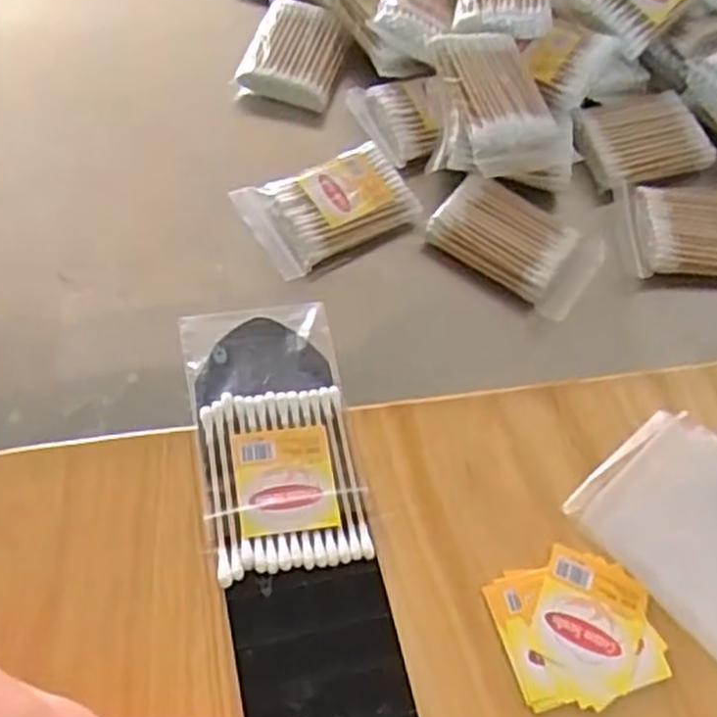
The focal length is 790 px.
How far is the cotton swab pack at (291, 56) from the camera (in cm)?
51.3
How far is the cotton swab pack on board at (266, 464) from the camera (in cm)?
33.2
